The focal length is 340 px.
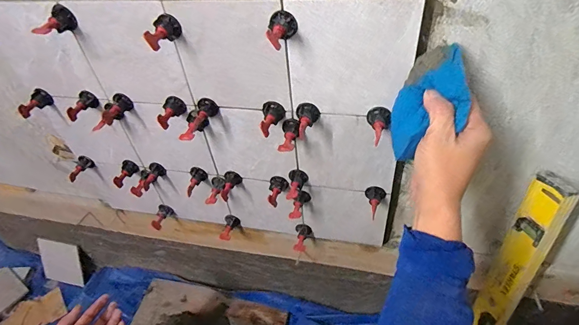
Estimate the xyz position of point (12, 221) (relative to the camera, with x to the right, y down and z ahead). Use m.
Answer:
(-1.017, 0.218, 1.252)

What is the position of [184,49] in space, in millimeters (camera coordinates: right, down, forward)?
(-137, -148, 444)

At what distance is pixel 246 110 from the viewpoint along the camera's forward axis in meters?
0.498

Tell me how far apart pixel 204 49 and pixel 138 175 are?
0.340 meters

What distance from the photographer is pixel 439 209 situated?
34.7cm

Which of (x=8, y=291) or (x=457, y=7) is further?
(x=8, y=291)

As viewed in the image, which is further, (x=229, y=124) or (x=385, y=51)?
(x=229, y=124)

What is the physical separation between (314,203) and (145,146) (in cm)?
31.7

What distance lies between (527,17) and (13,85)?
2.500 ft

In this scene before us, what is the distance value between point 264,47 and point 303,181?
230mm

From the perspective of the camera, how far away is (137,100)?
1.740 ft

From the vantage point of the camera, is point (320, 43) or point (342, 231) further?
point (342, 231)

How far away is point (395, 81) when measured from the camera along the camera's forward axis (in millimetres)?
405

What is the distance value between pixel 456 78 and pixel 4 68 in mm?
678

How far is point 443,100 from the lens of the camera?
35.9 centimetres

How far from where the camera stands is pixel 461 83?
35.8 centimetres

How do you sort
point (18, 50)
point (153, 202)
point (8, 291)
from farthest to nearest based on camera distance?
point (8, 291), point (153, 202), point (18, 50)

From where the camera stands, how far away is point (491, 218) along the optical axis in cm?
56.4

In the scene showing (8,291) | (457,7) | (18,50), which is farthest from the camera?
(8,291)

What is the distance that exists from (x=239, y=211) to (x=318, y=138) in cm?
26.7

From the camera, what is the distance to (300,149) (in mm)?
519

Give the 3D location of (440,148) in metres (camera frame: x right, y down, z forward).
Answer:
(0.154, -0.015, 0.346)

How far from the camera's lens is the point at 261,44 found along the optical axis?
16.60 inches
